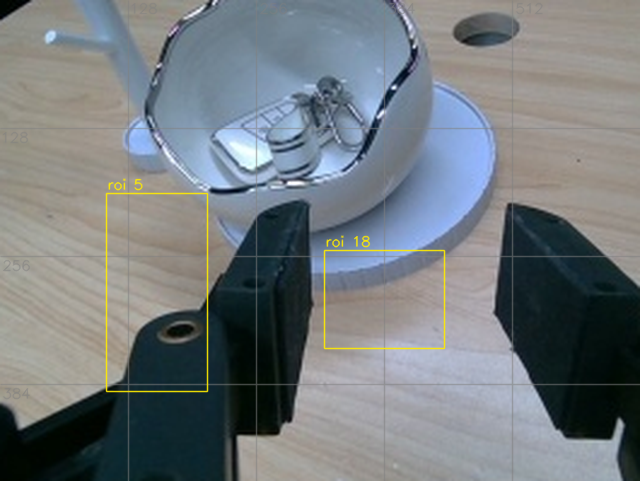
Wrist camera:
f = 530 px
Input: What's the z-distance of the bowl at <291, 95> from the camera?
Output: Estimated at 313 mm.
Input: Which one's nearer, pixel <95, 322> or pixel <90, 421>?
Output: Pixel <90, 421> is the nearer one.
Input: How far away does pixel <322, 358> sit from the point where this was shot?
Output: Its depth is about 244 mm.
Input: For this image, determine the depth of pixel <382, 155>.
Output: Close to 221 mm.
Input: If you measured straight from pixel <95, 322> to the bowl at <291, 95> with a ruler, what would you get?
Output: My estimate is 167 mm.
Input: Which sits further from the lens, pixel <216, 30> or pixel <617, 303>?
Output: Pixel <216, 30> is further.
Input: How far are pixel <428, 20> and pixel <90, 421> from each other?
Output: That's roughly 417 mm.
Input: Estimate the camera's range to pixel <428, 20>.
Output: Roughly 416 mm from the viewpoint.
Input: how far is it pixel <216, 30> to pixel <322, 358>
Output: Close to 177 mm.
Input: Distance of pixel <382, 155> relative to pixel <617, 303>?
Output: It's about 158 mm.
